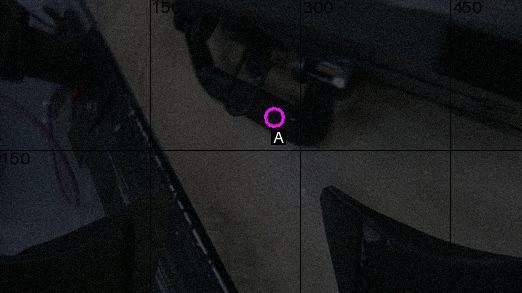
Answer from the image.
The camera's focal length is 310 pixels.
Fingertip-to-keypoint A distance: 7.7 centimetres.
